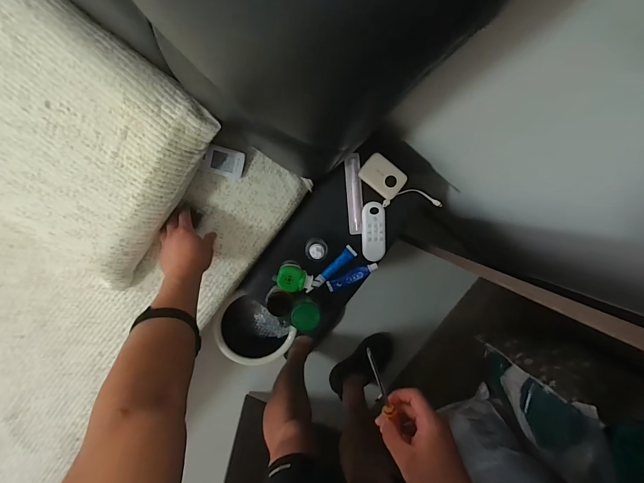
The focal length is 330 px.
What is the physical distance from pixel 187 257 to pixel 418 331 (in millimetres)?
1016

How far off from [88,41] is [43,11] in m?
0.069

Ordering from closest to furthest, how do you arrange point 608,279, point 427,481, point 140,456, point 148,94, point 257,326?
point 140,456 → point 427,481 → point 148,94 → point 608,279 → point 257,326

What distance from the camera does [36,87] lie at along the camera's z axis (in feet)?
1.603

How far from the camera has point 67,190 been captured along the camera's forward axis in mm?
532

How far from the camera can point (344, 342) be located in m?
1.251

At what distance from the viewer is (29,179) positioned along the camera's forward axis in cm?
52.6

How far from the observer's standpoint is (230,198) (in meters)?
0.654

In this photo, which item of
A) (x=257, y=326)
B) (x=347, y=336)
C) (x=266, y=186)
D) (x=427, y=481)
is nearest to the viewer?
(x=427, y=481)

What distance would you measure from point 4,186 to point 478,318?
4.395ft

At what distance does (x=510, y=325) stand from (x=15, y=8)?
1.381 metres

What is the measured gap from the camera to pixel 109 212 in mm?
534

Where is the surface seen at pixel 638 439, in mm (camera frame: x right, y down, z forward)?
(765, 479, 793)

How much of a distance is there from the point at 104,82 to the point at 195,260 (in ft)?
0.951

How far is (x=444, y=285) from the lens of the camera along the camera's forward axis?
4.144 ft

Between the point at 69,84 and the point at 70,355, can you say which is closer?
the point at 69,84

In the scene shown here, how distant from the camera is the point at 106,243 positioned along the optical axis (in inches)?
21.59

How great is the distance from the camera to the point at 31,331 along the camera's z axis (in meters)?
0.670

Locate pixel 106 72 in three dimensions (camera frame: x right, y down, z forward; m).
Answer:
(-0.310, -0.244, 0.473)

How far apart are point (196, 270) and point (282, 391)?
20.62 inches

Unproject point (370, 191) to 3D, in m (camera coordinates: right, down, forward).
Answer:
(0.099, -0.102, 0.666)

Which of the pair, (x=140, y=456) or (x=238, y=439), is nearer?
(x=140, y=456)

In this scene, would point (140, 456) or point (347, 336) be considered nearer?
point (140, 456)
